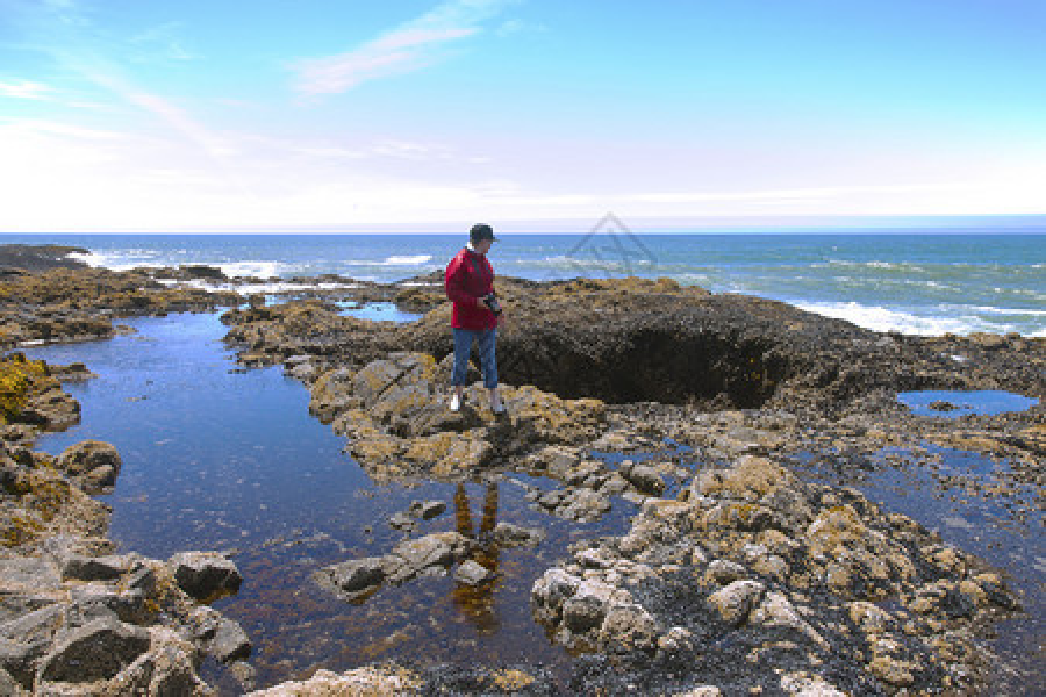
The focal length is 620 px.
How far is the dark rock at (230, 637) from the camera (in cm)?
430.5
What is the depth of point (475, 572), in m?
5.277
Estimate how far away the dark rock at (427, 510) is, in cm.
655.9
